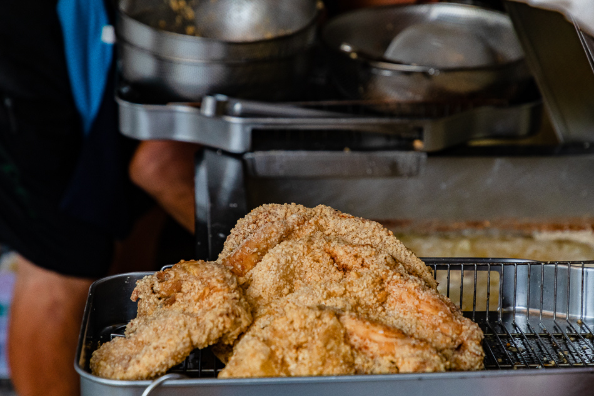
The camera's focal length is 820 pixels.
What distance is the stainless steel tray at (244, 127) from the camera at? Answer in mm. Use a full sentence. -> The stainless steel tray at (244, 127) has a depth from the camera of 925 millimeters.
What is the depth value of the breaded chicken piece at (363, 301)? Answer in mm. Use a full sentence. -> The distance from the camera to the breaded chicken piece at (363, 301) is 599 millimeters.
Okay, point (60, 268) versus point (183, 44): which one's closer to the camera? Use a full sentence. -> In the depth comparison of point (60, 268) and point (183, 44), the closer one is point (183, 44).
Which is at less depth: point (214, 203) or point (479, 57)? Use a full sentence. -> Between point (214, 203) and point (479, 57), the one that comes first in depth is point (214, 203).
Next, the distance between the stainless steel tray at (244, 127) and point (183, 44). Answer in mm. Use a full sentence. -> The actual distance between the stainless steel tray at (244, 127) and point (183, 44) is close to 129 millimeters.
